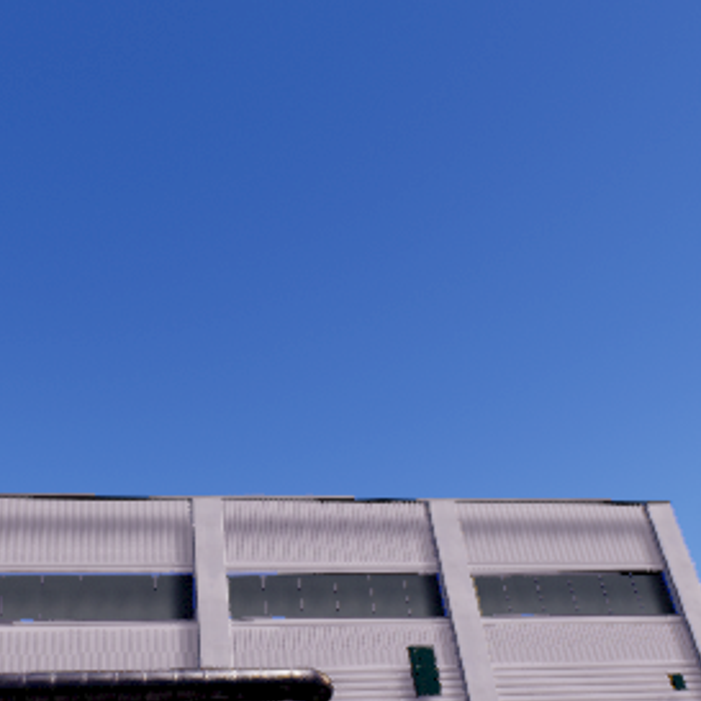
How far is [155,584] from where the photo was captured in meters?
23.9

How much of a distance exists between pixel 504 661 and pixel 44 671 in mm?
13991

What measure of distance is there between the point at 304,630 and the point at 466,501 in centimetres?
756

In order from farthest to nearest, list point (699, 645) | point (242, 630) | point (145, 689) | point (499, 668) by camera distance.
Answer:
point (699, 645) > point (499, 668) > point (242, 630) > point (145, 689)

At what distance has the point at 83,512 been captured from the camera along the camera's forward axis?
24489 mm

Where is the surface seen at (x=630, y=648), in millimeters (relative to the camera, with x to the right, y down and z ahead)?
(8670, 10096, 27204)

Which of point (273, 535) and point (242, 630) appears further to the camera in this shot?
point (273, 535)

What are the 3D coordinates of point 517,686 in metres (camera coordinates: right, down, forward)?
(4.93, 10.78, 25.23)

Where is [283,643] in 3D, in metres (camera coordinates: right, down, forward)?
(-2.06, 9.29, 23.85)

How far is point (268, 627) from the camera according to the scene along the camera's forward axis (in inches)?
945

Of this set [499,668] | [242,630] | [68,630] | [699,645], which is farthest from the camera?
[699,645]

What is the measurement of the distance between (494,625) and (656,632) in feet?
18.0

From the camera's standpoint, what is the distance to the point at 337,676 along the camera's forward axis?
23721 millimetres

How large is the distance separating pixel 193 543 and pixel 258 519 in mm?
2368

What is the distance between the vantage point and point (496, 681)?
25131 millimetres

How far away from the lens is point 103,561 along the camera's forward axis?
77.8 feet

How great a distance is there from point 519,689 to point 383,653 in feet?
14.0

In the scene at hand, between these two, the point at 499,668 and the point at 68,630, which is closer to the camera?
the point at 68,630

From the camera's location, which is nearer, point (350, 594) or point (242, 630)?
point (242, 630)

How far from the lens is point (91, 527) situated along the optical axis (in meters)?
24.3

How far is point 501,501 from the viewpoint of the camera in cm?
2913

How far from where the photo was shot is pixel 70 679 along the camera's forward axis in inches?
798

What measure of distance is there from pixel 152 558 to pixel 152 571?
0.43m
